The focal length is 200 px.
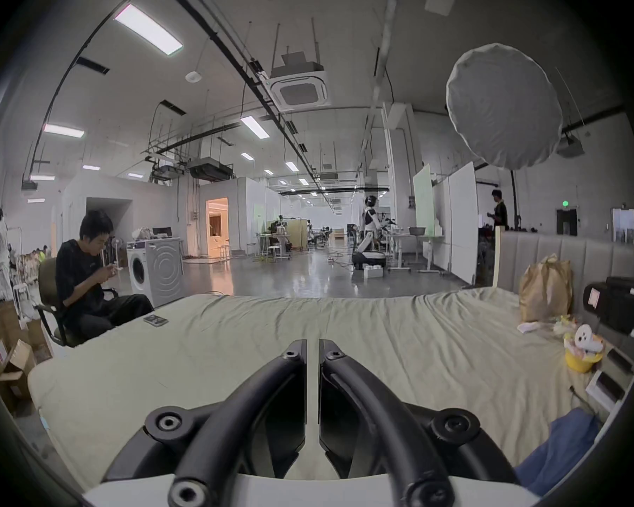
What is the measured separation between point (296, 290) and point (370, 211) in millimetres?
2288

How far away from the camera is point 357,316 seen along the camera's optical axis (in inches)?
31.92

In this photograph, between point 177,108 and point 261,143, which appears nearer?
point 177,108

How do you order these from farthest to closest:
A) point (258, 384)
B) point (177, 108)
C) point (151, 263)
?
1. point (177, 108)
2. point (151, 263)
3. point (258, 384)

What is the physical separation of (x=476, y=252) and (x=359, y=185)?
19.102 ft

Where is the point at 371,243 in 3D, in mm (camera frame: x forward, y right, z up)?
(4308, 1200, 229)

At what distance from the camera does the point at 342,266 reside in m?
4.580

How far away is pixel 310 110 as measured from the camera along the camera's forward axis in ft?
18.230

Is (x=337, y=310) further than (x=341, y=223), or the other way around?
(x=341, y=223)

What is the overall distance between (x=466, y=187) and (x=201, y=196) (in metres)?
8.136

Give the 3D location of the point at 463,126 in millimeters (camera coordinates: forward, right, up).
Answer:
(867, 925, 795)

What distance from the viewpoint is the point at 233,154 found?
6.809 metres

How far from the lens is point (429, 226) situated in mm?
3581

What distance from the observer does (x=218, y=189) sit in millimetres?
6766

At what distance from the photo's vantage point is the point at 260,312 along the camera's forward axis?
87.1 centimetres

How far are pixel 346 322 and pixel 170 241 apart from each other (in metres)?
2.458

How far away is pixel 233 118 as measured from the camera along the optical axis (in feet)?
14.847

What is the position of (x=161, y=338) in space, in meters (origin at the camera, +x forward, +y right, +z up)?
(0.547, -0.568, -0.315)

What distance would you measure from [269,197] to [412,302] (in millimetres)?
7612

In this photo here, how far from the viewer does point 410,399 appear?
331 millimetres

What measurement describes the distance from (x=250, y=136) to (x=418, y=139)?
5.675 m

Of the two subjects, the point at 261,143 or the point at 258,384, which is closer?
the point at 258,384

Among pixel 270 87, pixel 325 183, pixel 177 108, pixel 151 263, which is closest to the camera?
pixel 151 263
